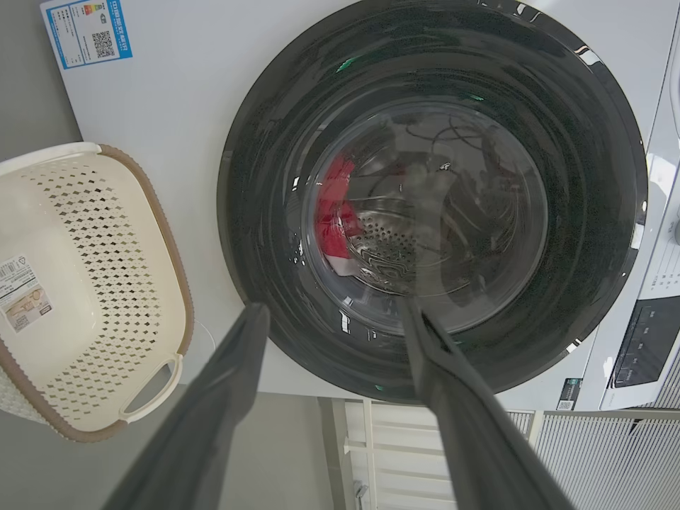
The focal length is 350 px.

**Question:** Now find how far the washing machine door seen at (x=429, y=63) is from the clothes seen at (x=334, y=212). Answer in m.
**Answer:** Close to 0.211 metres.

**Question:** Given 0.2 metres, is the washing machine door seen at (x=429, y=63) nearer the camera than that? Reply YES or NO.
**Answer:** NO

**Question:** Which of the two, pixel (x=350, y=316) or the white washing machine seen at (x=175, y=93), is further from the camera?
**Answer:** Pixel (x=350, y=316).

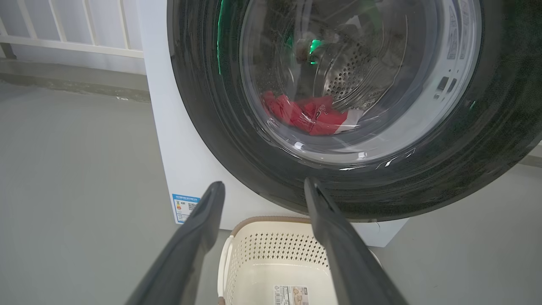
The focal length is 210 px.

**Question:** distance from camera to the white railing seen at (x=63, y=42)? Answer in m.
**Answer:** That's 0.874 metres.

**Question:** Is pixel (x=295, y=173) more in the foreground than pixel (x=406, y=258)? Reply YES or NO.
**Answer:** YES

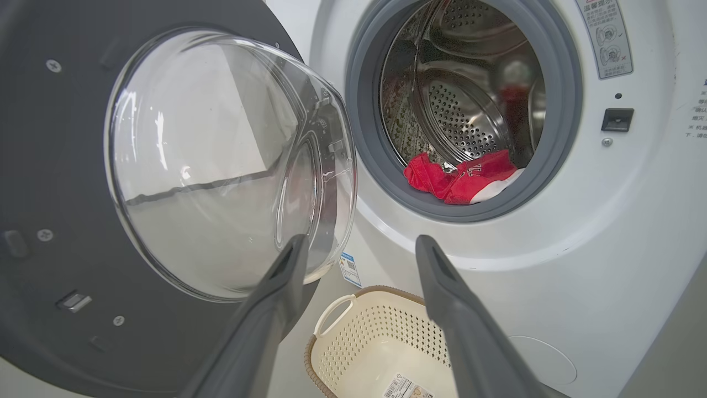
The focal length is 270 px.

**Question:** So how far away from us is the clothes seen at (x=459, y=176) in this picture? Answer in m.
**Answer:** I'd say 0.424 metres.

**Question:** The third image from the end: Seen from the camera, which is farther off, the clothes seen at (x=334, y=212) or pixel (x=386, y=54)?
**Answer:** Farther: the clothes seen at (x=334, y=212)

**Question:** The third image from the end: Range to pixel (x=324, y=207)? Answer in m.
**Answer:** Estimated at 0.451 metres.

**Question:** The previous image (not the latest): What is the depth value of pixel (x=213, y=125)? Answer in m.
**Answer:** Somewhere near 0.320 metres.

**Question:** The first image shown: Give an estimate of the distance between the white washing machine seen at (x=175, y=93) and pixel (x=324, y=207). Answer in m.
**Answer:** It comes to 0.212 metres.

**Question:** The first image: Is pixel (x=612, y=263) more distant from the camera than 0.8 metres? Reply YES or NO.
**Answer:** NO

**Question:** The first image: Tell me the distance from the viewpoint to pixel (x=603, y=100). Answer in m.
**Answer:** Roughly 0.303 metres.

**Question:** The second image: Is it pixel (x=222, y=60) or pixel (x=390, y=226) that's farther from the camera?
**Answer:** Farther: pixel (x=390, y=226)

